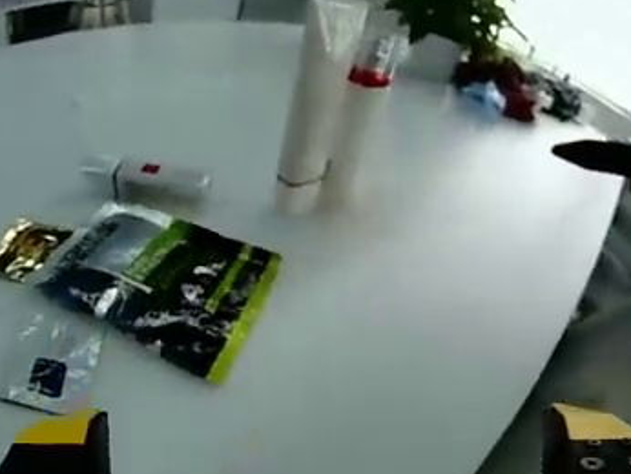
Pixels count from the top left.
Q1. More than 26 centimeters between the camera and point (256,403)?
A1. no

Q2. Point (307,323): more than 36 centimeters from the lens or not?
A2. no

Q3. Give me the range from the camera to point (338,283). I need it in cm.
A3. 28.4 centimeters or so.

